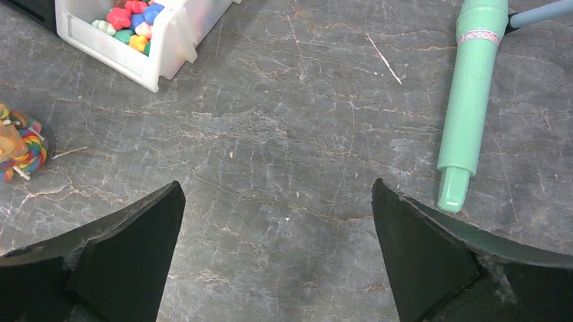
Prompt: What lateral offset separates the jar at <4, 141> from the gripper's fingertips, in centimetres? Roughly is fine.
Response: From here, 22cm to the left.

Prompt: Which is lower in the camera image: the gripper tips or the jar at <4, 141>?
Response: In the camera image, the gripper tips appear lower than the jar at <4, 141>.

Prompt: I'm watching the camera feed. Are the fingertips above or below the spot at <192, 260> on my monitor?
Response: In the photo, the fingertips are above the spot at <192, 260>.

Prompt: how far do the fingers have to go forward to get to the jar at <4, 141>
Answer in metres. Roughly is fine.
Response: Close to 0.09m.

